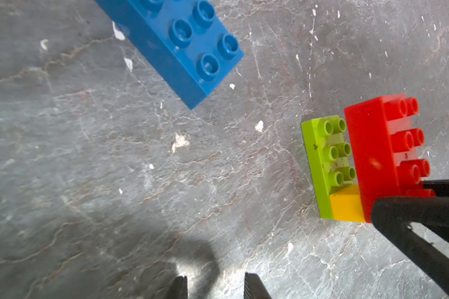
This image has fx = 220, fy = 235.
If paint floods the photo upward from the bottom, does the yellow brick at (346, 202) stay clear of it longer than the lime green brick at (329, 150)?
no
Which image half, left or right, should the arm drop a lid in so it shares a side with the lime green brick at (329, 150)?
right
Reading the image from its top edge downward, does the blue brick at (166, 18) come after the yellow brick at (346, 202)?
no
To reach the yellow brick at (346, 202) starting at the blue brick at (166, 18), which would be the wrong way to move in the image, right or left?
left
To shove the yellow brick at (346, 202) toward the middle of the image, which side of it do you press on, right or left?
right
If the arm carries something sideways from the lime green brick at (329, 150) to the blue brick at (166, 18), which direction does it move across the picture, right or left?
left
